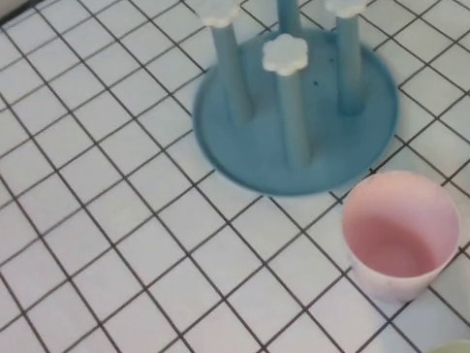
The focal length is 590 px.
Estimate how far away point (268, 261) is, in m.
0.458
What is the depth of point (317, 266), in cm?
45.4
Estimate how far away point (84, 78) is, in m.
0.564
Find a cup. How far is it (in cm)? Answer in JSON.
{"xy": [401, 222], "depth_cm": 43.1}
